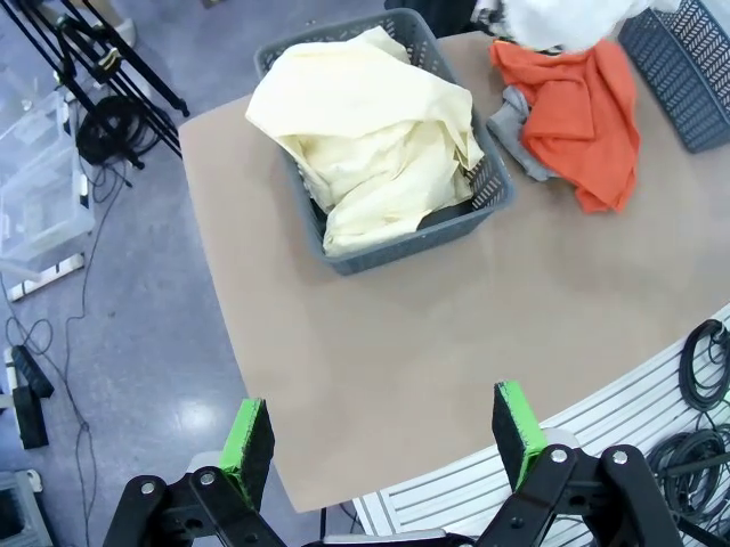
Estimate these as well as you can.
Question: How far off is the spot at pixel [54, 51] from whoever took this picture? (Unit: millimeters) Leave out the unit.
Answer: 797

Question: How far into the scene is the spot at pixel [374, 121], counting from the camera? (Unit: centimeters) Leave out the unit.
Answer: 40.0

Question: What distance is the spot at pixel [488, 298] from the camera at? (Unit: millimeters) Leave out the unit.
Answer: 520

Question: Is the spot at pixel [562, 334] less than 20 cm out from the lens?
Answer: Nope.

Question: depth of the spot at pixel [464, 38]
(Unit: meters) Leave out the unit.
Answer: 0.599

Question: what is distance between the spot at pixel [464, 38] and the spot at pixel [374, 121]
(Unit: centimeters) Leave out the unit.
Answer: 35.0

